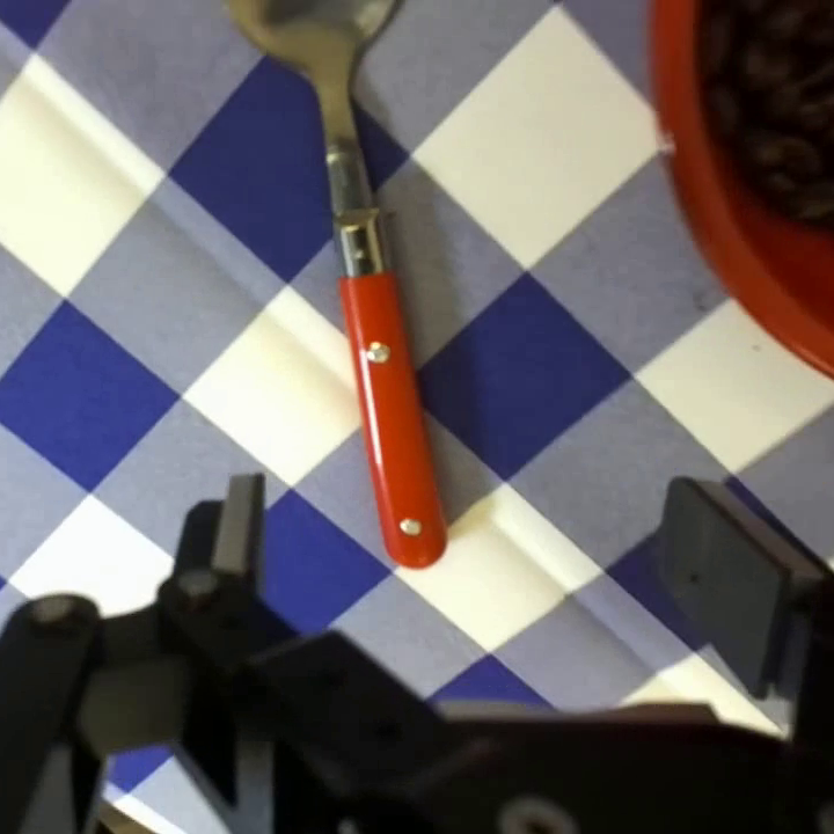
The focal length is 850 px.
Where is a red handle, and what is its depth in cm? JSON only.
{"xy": [414, 531], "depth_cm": 23.7}
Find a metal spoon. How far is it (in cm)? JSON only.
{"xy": [327, 48], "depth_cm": 19.3}
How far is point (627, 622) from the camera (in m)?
0.256
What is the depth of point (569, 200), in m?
0.207
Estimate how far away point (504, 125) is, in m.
0.200
